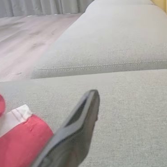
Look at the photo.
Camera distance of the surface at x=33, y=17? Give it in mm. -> The surface at x=33, y=17 sits about 3649 mm away.
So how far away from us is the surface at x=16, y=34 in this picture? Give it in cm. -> About 269 cm from the camera.
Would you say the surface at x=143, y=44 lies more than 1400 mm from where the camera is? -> no
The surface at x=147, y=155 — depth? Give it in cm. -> It's about 24 cm away.
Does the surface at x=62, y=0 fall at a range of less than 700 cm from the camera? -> yes
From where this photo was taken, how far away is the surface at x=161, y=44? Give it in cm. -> Roughly 66 cm from the viewpoint.
